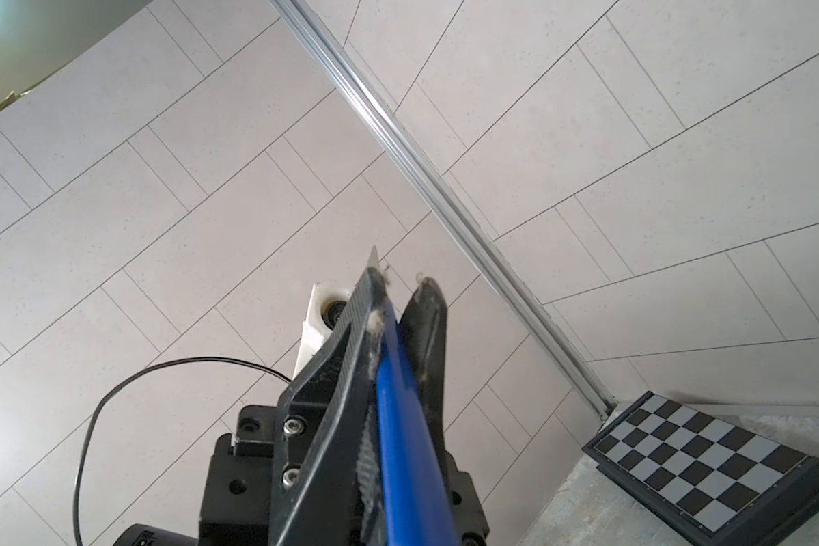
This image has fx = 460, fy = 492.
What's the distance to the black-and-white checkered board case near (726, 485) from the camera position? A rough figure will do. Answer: about 47 cm
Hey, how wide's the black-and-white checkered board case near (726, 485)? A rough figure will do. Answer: about 13 cm
